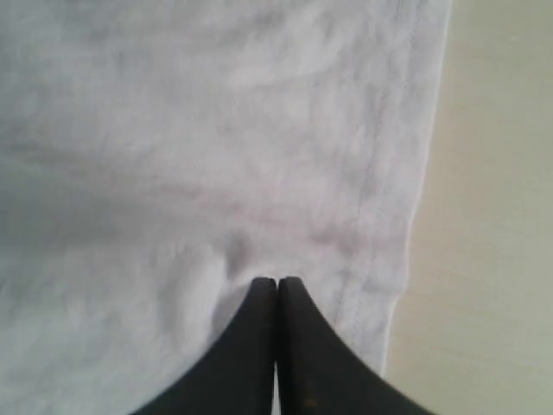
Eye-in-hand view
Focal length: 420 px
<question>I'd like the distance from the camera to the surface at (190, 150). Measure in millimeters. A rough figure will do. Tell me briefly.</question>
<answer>The camera is 178mm from the surface at (190, 150).</answer>
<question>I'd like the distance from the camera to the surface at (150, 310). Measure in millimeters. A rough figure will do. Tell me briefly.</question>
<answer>The camera is 178mm from the surface at (150, 310).</answer>
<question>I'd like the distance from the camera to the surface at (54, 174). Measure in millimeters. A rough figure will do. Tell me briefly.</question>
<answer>The camera is 181mm from the surface at (54, 174).</answer>
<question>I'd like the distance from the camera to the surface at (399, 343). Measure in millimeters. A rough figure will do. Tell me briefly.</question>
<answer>The camera is 171mm from the surface at (399, 343).</answer>
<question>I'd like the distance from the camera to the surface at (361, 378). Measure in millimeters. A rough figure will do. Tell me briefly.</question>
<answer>The camera is 71mm from the surface at (361, 378).</answer>
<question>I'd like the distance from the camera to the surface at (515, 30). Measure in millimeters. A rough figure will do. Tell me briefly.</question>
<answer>The camera is 169mm from the surface at (515, 30).</answer>
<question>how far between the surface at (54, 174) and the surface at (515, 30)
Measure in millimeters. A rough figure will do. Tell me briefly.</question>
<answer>My estimate is 196mm.</answer>
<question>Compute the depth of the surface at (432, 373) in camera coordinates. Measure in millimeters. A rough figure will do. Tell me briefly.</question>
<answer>About 170mm from the camera.</answer>
